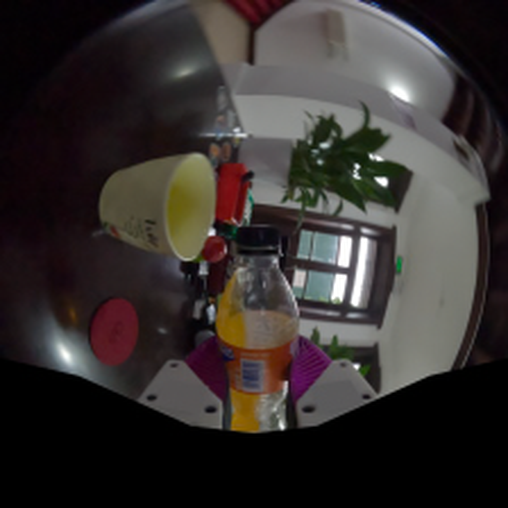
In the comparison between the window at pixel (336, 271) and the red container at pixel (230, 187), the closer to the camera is the red container.
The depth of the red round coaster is 0.176 m.
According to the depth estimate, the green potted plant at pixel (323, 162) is 0.509 m from the camera.
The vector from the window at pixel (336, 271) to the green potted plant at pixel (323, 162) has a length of 3.301 m.
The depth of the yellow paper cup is 0.120 m.
